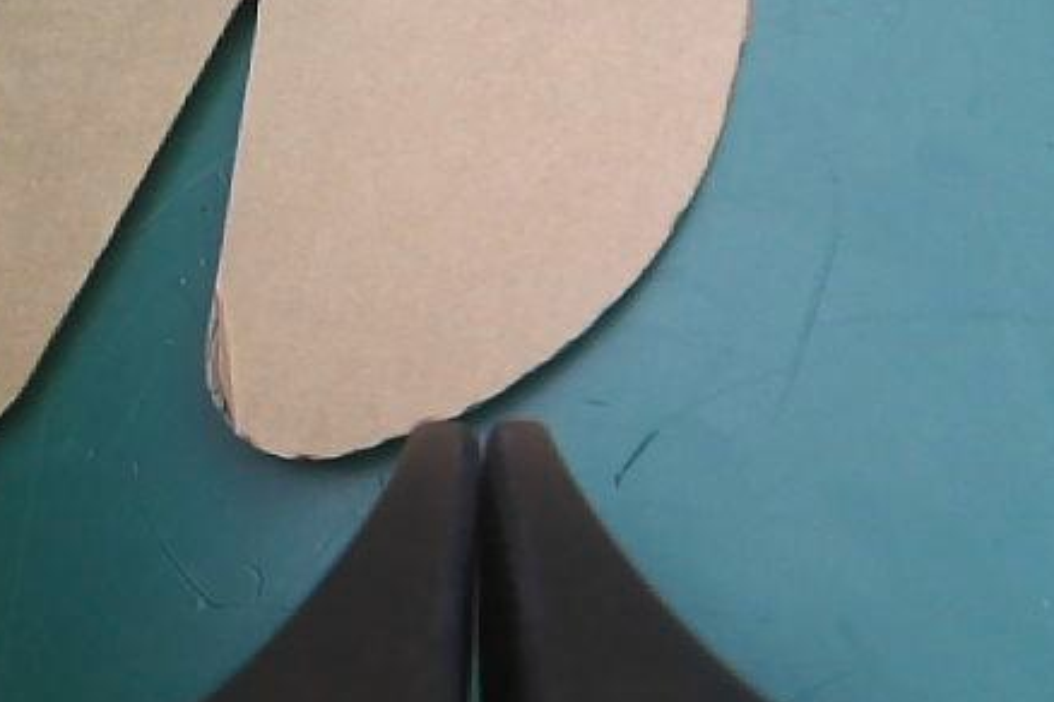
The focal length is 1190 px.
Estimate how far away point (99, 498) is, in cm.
20.8
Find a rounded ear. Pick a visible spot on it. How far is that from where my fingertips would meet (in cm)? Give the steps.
Where the fingertips would meet: at (477, 506), depth ≈ 12.2 cm
Rounded ear: at (492, 155), depth ≈ 22.2 cm
Ahead = object depth - fingertip depth = 22.2 - 12.2 = 10.0 cm
Right of the fingertips ≈ 0.4 cm
Down from the fingertips ≈ -4.0 cm
Total distance = √(ahead² + right² + down²) = √(10.0² + 0.4² + (-4.0)²) = 10.8 cm
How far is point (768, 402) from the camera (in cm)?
20.6
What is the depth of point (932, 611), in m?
0.193
